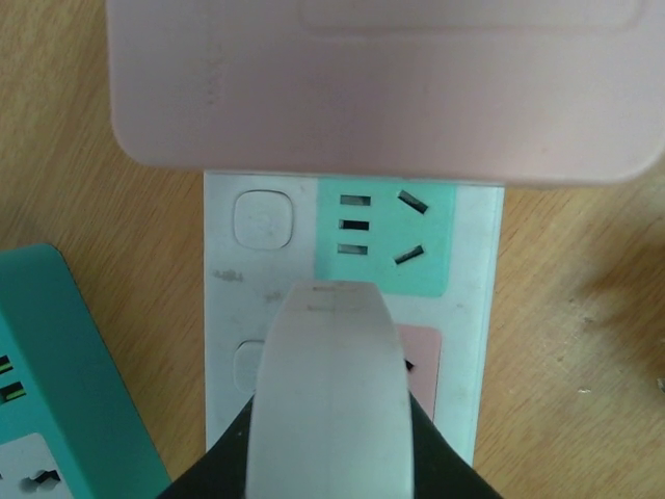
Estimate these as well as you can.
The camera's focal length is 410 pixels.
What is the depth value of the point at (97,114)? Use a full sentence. The z-distance from the camera to the point at (97,114) is 0.143 m.
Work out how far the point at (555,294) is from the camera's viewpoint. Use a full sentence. Judging by eye, the point at (555,294) is 0.125 m from the camera.
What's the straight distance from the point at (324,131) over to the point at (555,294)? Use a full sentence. The point at (324,131) and the point at (555,294) are 0.111 m apart.
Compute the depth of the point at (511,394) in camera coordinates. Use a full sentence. The point at (511,394) is at a depth of 0.132 m.
